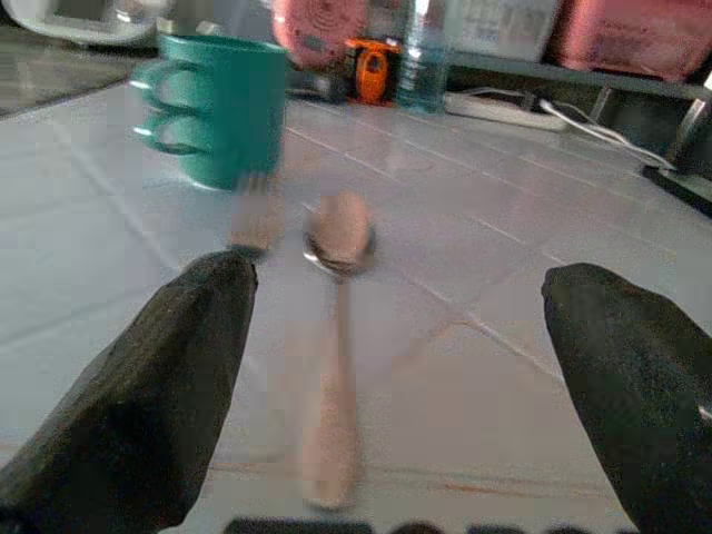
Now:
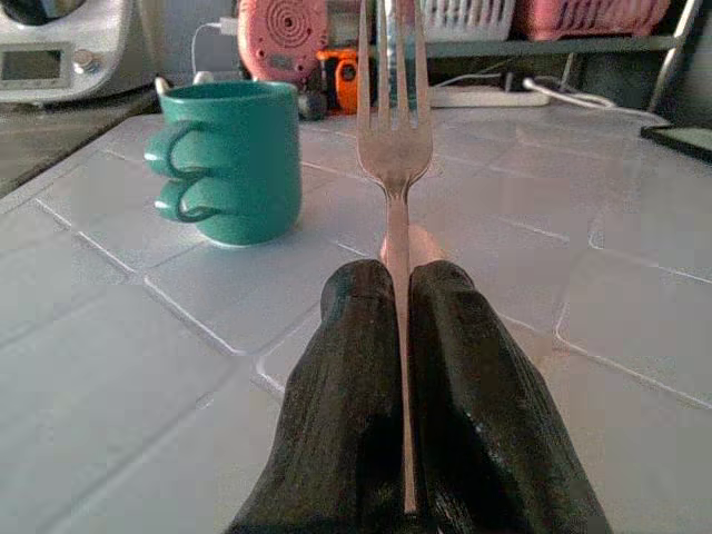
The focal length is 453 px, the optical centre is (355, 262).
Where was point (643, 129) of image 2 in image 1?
[646, 168]
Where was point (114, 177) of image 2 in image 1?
[127, 116]
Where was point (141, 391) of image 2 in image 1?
[80, 279]
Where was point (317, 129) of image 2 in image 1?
[331, 111]
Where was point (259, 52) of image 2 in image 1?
[295, 31]
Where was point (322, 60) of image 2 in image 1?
[352, 48]
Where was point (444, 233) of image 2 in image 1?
[407, 214]
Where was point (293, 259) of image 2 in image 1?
[257, 208]
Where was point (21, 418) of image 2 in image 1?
out of view
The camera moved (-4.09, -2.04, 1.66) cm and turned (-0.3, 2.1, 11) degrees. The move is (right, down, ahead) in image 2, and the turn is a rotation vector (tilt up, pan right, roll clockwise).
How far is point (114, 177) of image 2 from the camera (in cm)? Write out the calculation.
Same point in image 1: (127, 116)
Lens distortion: small
With the camera's turn undone = (127, 116) rotated by (0.3, -2.1, -11) degrees = (81, 159)
Shift in x = 81 - 114 = -33 px
Pixels from centre = 81 - 355 = -274 px
Depth = (focal length * move right - pixels from centre * move ahead) / shift = (453 * (-4.09) - (-274) * 1.66) / (-33) = (-1852.77 - (-454.84)) / (-33) = -1397.93 / (-33) = 42.4 cm
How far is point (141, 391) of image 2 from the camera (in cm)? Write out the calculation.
Same point in image 1: (80, 279)
Lens distortion: small
With the camera's turn undone = (80, 279) rotated by (0.3, -2.1, -11) degrees = (65, 332)
Shift in x = 65 - 141 = -76 px
Pixels from centre = 65 - 355 = -290 px
Depth = (focal length * move right - pixels from centre * move ahead) / shift = (453 * (-4.09) - (-290) * 1.66) / (-76) = (-1852.77 - (-481.4)) / (-76) = -1371.37 / (-76) = 18.0 cm
